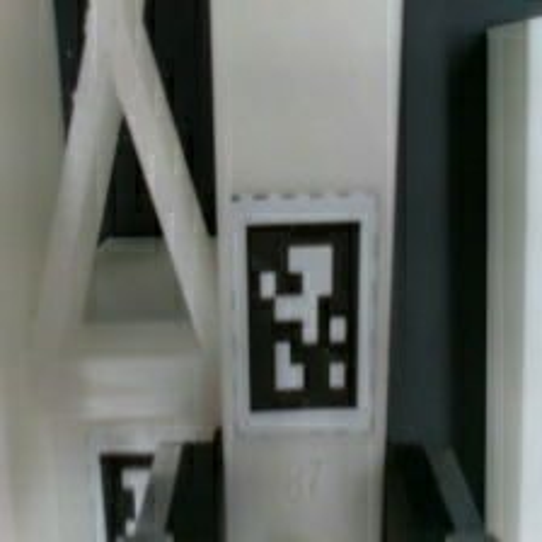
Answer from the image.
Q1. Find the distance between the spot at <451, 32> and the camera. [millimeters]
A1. About 167 millimeters

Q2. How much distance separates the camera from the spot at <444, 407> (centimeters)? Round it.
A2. About 19 centimeters

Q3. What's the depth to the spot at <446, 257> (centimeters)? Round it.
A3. About 18 centimeters

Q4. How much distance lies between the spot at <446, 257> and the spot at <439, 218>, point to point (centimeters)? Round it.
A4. About 1 centimeter

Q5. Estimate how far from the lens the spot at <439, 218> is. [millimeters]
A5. About 179 millimeters

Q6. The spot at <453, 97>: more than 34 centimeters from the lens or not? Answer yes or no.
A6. No

